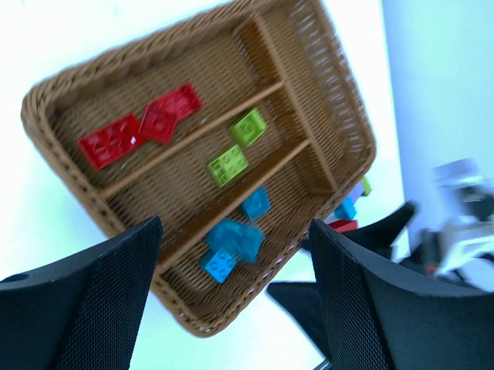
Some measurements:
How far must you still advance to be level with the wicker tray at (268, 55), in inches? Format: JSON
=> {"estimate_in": 11.0}
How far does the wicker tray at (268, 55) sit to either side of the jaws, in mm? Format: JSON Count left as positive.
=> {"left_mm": -30}
